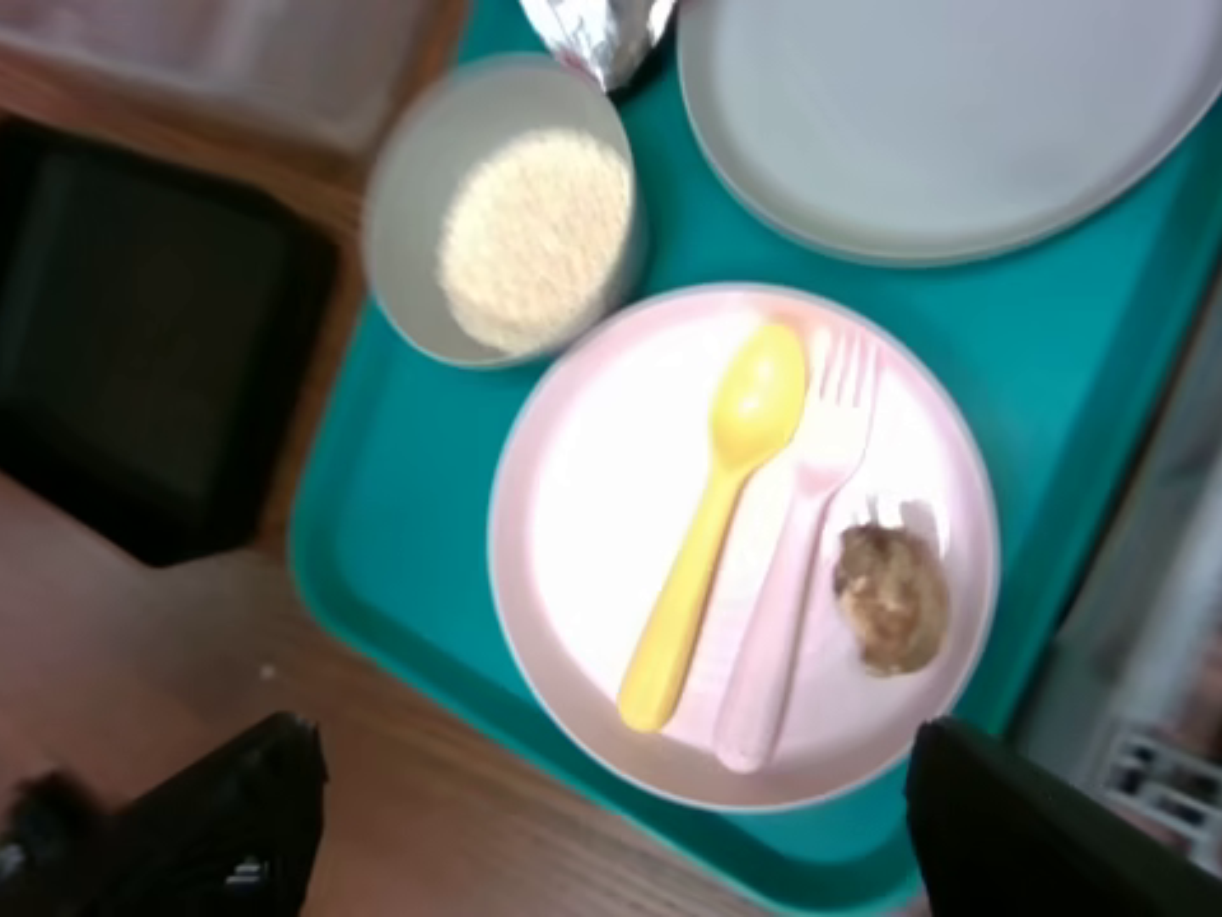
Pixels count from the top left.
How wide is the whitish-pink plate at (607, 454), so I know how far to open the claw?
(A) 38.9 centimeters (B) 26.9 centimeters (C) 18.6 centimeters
(C)
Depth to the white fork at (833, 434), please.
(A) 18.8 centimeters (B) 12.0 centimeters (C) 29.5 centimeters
(C)
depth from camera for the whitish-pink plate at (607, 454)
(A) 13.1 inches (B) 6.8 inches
(A)
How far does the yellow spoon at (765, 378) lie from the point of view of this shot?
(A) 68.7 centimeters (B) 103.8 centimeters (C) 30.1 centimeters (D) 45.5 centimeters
(C)
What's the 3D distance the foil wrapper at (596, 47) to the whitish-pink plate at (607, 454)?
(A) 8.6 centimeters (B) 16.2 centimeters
(B)
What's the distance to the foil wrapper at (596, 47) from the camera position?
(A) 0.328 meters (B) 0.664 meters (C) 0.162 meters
(A)
